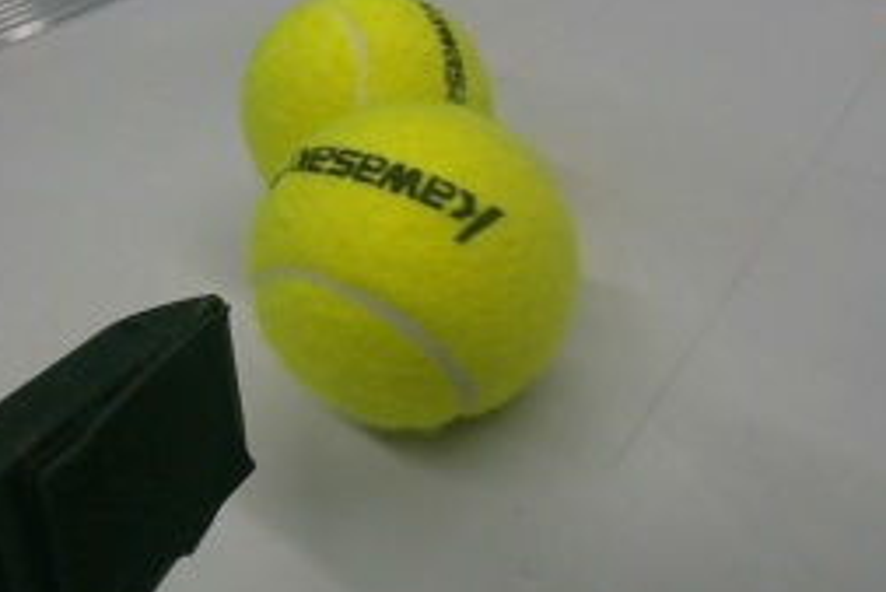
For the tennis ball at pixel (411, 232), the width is 6.0 centimetres.
